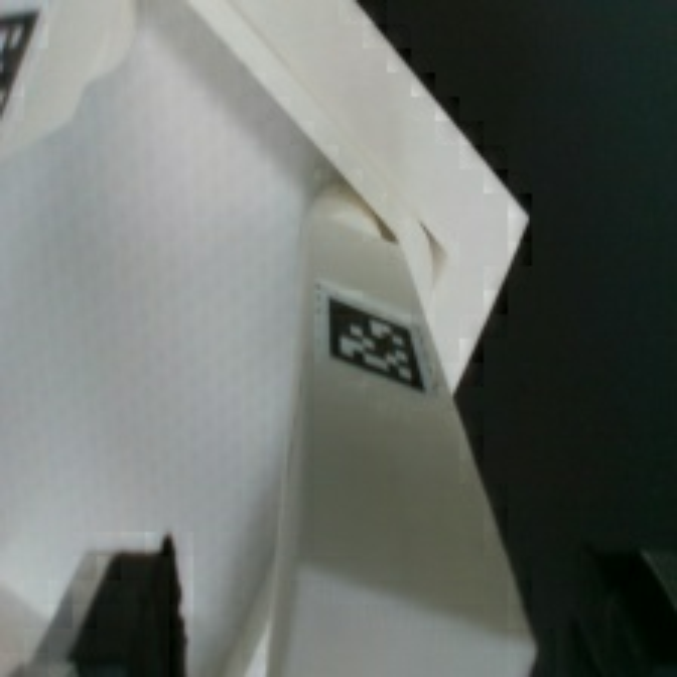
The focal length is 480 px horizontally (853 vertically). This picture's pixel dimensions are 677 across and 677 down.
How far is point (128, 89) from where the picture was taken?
17.0 cm

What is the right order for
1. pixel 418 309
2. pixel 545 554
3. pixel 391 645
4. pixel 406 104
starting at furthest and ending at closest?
1. pixel 545 554
2. pixel 406 104
3. pixel 418 309
4. pixel 391 645

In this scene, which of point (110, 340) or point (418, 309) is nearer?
point (418, 309)

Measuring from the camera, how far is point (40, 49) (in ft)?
0.36

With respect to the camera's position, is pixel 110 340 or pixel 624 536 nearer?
pixel 110 340

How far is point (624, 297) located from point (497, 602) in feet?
0.57

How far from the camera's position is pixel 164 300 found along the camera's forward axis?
18.8cm

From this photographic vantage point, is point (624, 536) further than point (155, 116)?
Yes

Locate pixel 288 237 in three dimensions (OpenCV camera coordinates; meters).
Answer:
(-0.021, -0.021, 0.185)

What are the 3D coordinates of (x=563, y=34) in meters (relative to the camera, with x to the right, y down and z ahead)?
(0.082, -0.062, 0.178)

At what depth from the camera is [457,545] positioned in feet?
0.23

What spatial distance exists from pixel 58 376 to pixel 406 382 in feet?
0.52

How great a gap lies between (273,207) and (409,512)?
0.12 metres

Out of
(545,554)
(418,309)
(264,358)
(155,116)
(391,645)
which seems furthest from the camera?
(545,554)

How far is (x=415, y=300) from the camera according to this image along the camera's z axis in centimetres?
12.9

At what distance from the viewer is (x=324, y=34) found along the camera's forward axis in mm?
146

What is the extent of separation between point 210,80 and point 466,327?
0.342 ft

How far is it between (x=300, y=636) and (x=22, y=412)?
0.601 feet

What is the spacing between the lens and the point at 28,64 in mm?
107

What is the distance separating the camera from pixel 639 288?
0.664 ft

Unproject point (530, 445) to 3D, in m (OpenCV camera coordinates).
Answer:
(0.084, 0.029, 0.215)

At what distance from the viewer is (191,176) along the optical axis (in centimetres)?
17.8
